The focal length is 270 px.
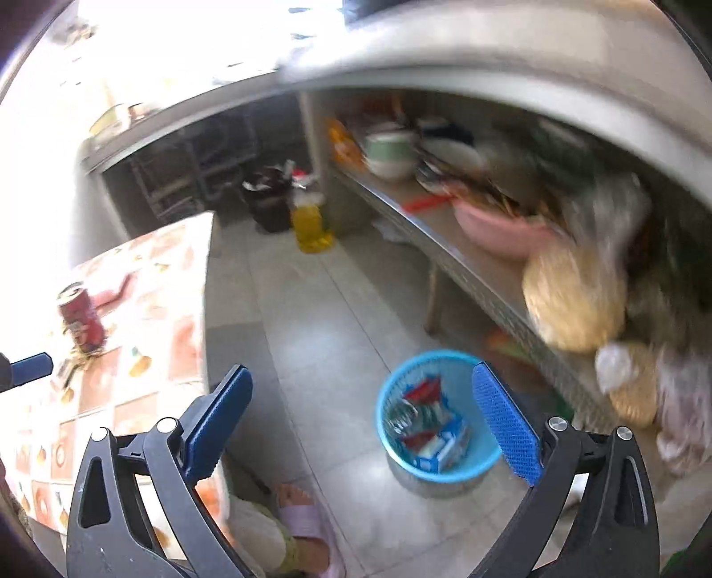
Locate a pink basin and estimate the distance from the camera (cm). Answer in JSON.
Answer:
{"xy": [503, 231], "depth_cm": 42.3}

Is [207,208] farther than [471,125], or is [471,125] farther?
[207,208]

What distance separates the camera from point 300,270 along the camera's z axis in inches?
42.35

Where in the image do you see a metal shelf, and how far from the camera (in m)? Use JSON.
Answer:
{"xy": [467, 267], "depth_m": 0.477}

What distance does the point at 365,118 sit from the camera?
2.876 ft

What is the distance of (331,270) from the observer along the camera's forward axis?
106.3 cm

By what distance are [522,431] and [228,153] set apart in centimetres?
159.7

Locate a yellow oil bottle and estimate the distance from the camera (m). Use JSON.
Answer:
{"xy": [312, 222], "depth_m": 1.091}

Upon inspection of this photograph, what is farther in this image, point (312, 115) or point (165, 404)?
point (312, 115)

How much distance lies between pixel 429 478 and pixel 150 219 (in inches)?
71.19

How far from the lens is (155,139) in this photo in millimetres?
766

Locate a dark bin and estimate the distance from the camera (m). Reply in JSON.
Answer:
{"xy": [267, 200], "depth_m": 1.153}

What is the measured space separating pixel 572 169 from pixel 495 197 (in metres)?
0.29

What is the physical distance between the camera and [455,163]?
601 millimetres

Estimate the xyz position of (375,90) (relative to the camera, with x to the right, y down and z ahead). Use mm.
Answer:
(44, -776, 840)

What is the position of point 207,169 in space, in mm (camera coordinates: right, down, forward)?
(-871, -682, 1225)

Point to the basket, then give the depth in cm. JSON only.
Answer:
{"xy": [438, 418], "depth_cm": 51.6}

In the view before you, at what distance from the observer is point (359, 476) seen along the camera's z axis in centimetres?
54.4

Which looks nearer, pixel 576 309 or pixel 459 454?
pixel 576 309

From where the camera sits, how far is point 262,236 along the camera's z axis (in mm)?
1284

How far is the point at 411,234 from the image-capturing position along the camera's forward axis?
2.043ft

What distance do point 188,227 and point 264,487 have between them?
2.055 feet
